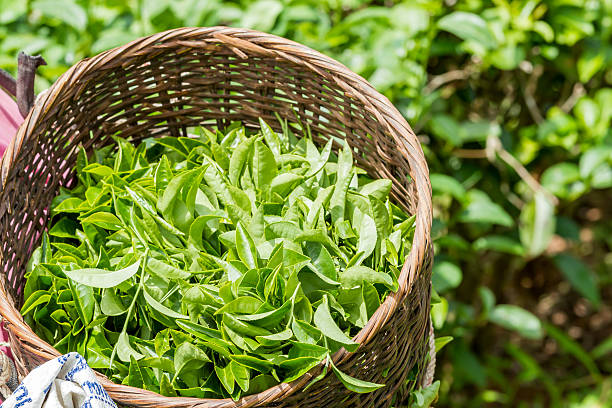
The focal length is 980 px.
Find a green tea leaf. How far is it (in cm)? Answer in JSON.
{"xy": [102, 276], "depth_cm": 80.2}
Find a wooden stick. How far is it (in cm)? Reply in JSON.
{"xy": [26, 80], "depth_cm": 94.5}
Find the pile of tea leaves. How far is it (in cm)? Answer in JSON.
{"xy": [216, 262], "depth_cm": 84.6}
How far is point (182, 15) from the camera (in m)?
1.24
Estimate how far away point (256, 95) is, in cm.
99.1
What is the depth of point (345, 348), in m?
0.74
